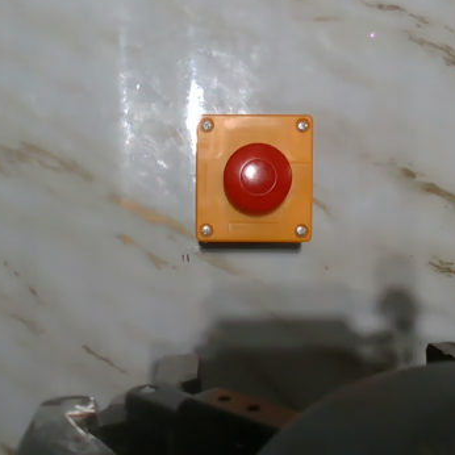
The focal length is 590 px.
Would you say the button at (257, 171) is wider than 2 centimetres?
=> Yep
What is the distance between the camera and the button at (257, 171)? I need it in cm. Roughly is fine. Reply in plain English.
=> The camera sees the button at (257, 171) at a depth of 35 centimetres.
